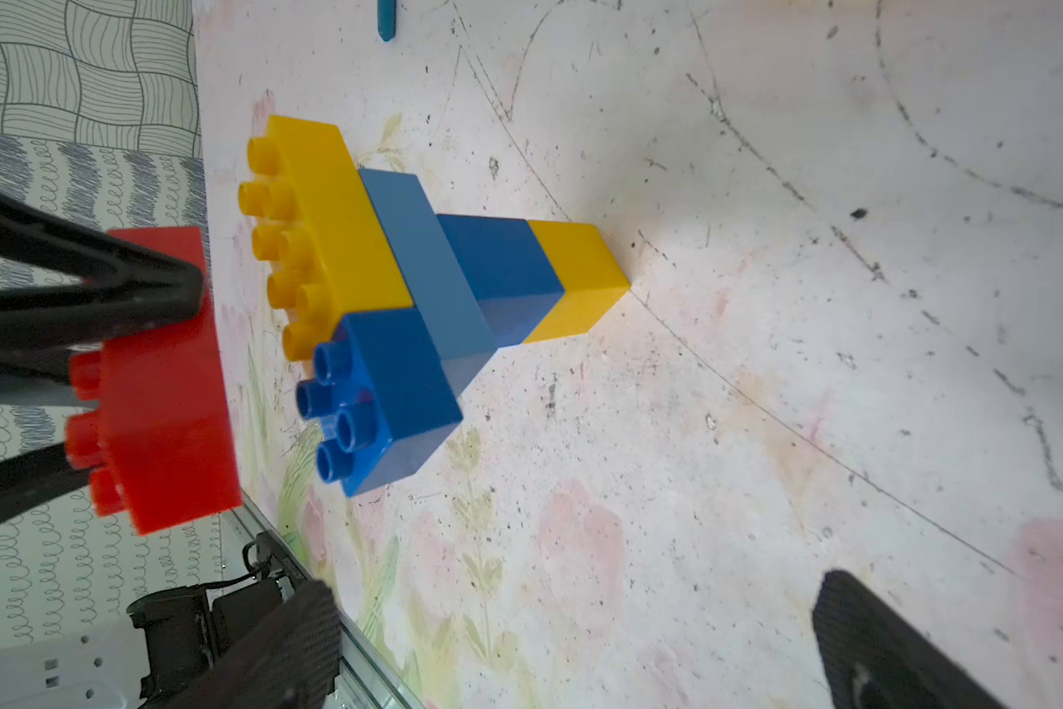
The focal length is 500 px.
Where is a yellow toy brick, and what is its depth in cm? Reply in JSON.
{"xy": [320, 240], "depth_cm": 12.6}
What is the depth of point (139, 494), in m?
0.101
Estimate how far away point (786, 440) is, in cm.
16.5
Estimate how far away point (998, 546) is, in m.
0.130
